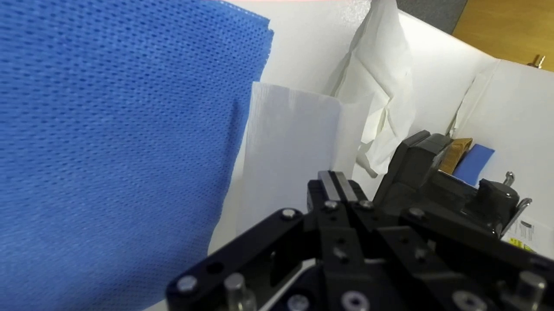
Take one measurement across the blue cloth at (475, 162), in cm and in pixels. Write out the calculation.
True size ≈ 9.5 cm
Edges: (464, 157), (483, 167)
Size in pixels = √((483 - 464)² + (167 - 157)²) = 21 px
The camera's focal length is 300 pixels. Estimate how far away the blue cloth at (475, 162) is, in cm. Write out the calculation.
Distance from the camera = focal length · true size / size in pixels = 300 · 9.5 / 21 = 135.7 cm
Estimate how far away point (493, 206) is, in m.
0.623
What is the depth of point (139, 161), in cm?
18.2
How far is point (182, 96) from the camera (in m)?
0.184
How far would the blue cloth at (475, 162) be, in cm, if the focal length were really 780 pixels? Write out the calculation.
Distance from the camera = focal length · true size / size in pixels = 780 · 9.5 / 21 = 352.9 cm
